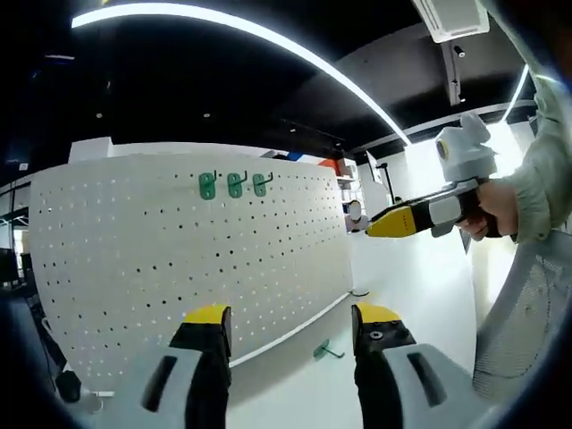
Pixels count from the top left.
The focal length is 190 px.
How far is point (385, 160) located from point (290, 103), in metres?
Roughly 3.986m in a straight line.
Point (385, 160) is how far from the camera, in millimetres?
About 5253mm.
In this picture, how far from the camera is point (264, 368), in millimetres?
It's roughly 241mm from the lens.
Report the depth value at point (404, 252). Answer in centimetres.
It's 76.1cm away.
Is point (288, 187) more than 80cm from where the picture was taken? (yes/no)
no
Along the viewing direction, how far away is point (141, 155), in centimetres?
It's roughly 20.6cm from the lens.
